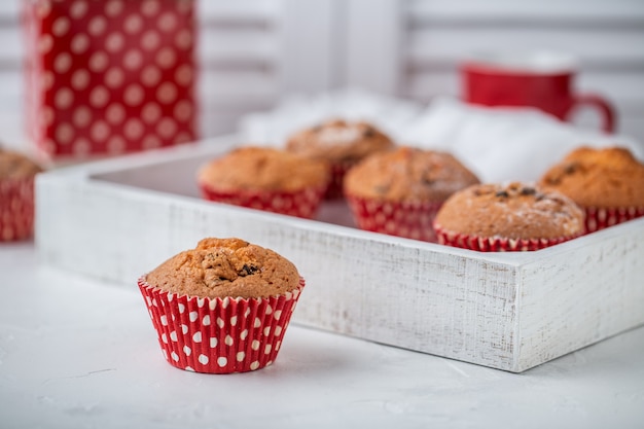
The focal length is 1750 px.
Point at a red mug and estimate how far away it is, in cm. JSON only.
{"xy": [531, 85], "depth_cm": 114.3}
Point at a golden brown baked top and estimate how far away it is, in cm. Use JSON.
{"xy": [225, 271], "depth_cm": 82.6}
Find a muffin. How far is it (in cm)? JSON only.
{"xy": [222, 306], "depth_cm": 81.2}
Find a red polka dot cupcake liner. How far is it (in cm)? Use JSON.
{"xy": [218, 329], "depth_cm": 82.0}
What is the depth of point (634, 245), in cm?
88.9
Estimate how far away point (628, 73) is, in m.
1.367
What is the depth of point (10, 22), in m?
1.339
